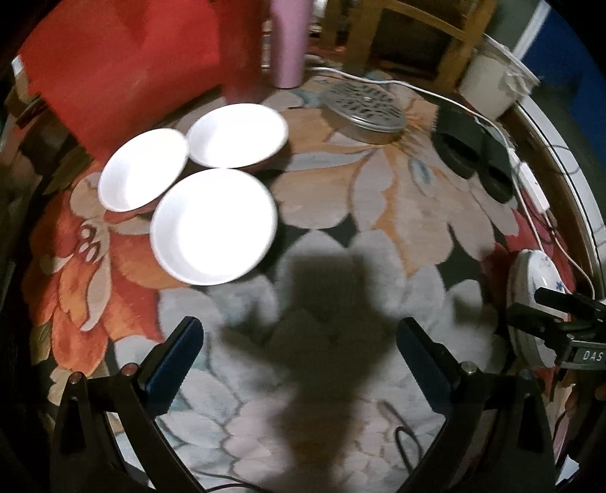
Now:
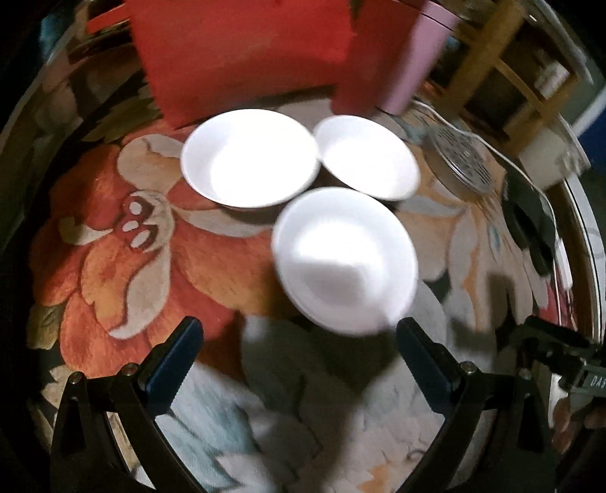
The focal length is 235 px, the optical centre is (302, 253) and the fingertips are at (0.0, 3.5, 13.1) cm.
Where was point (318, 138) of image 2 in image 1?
[191, 138]
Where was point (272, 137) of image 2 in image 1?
[160, 150]
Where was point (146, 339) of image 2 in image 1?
[102, 325]
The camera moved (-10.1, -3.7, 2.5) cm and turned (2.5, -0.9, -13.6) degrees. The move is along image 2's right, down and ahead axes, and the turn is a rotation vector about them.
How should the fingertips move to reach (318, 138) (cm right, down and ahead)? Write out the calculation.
Same point in image 1: (191, 138)
Lens distortion: too large to triangulate
Depth by eye ≈ 19.7 cm
Right of the camera ≈ 1.5 cm
Down from the camera ≈ -10.5 cm
Offset = (right, down, depth) − fingertips = (1.5, -10.5, 19.7) − (0.0, 3.5, 13.1) = (1.5, -14.0, 6.6) cm
Between the fingers? no
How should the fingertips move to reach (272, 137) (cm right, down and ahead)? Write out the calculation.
Same point in image 1: (160, 150)
Lens distortion: too large to triangulate
Depth by eye ≈ 20.0 cm
Right of the camera ≈ -2.8 cm
Down from the camera ≈ -10.9 cm
Offset = (right, down, depth) − fingertips = (-2.8, -10.9, 20.0) − (0.0, 3.5, 13.1) = (-2.8, -14.4, 6.9) cm
Between the fingers? no
